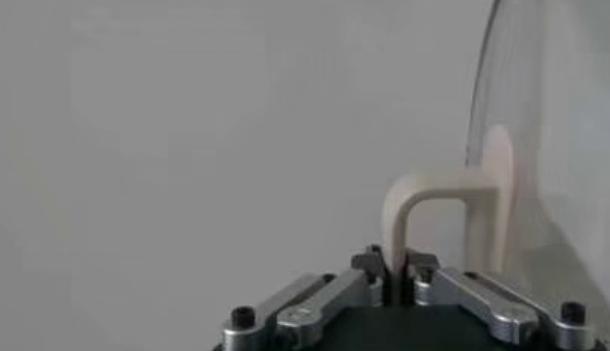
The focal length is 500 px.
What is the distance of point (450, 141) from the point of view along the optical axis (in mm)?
591

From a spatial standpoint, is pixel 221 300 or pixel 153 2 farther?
pixel 221 300

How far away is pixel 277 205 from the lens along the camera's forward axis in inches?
25.64

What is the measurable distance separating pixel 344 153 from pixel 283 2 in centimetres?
19.1

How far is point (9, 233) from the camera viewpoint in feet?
2.32

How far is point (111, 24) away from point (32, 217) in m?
0.28

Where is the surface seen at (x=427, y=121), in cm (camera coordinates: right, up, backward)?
(14.8, 6.5, -58.4)

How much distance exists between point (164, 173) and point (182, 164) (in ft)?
0.09

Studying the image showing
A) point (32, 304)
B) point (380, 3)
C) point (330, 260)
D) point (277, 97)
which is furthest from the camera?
point (32, 304)

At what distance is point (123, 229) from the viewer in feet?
2.27

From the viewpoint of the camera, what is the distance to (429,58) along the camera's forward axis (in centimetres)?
55.4

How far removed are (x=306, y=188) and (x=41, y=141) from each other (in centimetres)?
33.0

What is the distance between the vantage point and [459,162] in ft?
1.97

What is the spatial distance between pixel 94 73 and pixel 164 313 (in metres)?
0.34

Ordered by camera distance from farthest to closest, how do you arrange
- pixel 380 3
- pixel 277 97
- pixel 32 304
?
1. pixel 32 304
2. pixel 277 97
3. pixel 380 3

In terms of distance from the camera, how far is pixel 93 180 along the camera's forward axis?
665 mm

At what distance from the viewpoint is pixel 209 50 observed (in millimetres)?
579

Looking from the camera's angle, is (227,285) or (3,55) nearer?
(3,55)

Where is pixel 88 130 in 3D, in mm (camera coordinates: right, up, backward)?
(-260, 56, -638)

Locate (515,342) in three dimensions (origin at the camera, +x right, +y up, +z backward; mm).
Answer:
(66, -53, -152)

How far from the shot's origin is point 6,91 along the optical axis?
0.63 m

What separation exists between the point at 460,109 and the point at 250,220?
303 mm

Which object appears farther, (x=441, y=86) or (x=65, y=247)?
(x=65, y=247)
